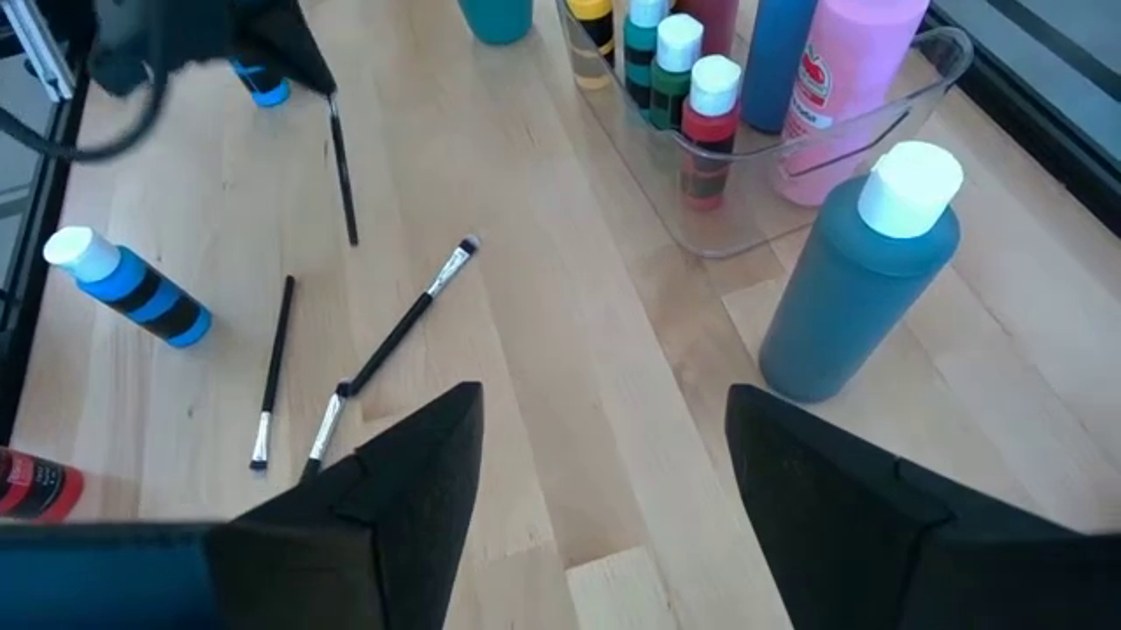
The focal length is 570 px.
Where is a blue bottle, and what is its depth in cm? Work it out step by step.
Position in the image: (885, 235)
Endpoints: (811, 229), (907, 309)
Span in the image = √((907 − 811)² + (309 − 229)²) = 125 px
Physical span ≈ 4.8 cm
Depth = focal length × physical span ÷ span in the image = 570 × 4.8 ÷ 125 = 21.9 cm
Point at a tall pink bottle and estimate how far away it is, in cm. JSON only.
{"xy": [862, 28], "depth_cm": 27.2}
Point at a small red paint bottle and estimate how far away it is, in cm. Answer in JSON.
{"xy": [41, 483], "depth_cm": 32.2}
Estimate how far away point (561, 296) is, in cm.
37.7
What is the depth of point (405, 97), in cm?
49.6
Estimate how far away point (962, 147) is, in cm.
39.7
